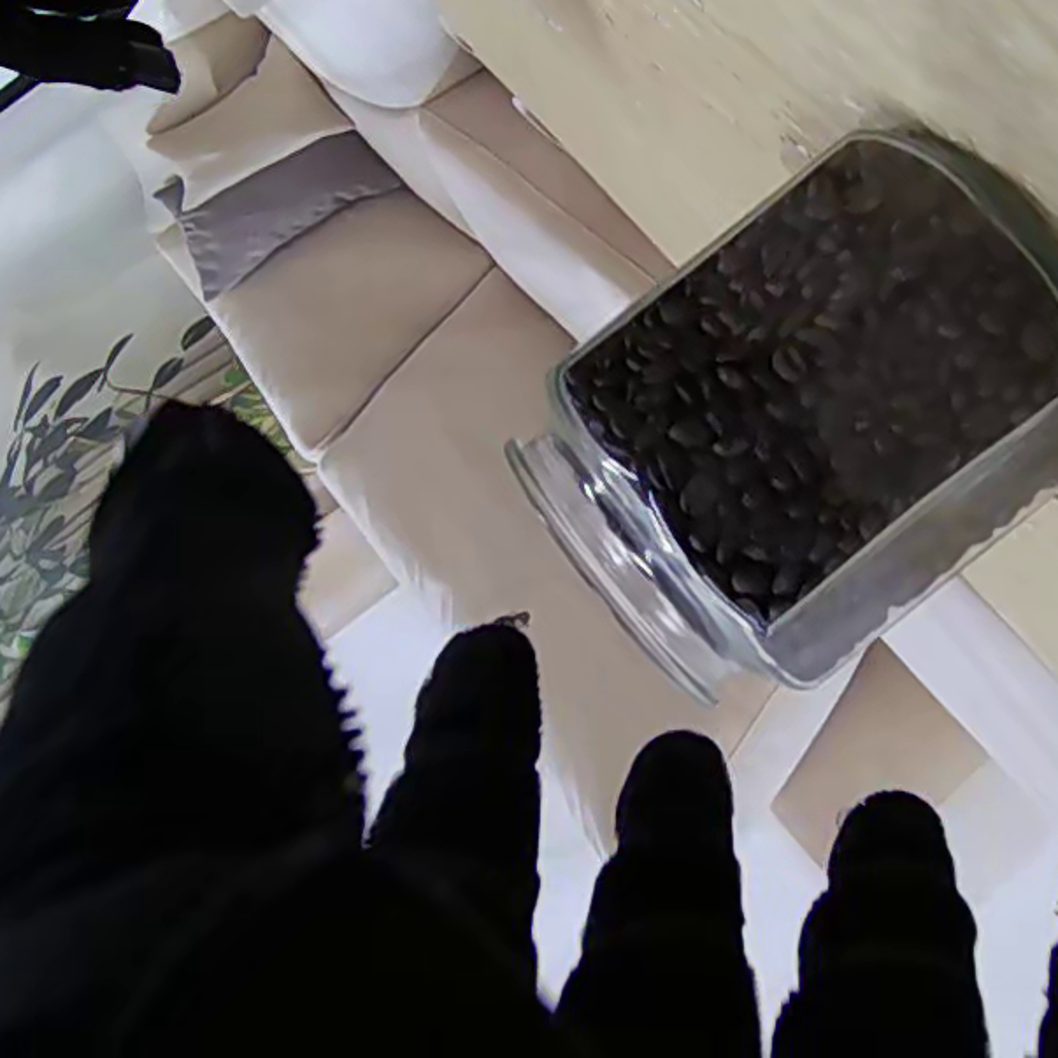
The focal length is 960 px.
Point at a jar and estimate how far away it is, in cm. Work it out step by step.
Location: (829, 411)
Endpoints: (703, 253), (955, 570)
Apparent size = √((955 − 703)² + (570 − 253)²) = 405 px
Physical size ≈ 10.5 cm
Depth = focal length × physical size / apparent size = 960 × 10.5 / 405 = 24.9 cm
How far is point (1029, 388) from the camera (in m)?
0.230
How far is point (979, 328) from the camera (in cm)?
22.8
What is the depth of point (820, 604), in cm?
23.3
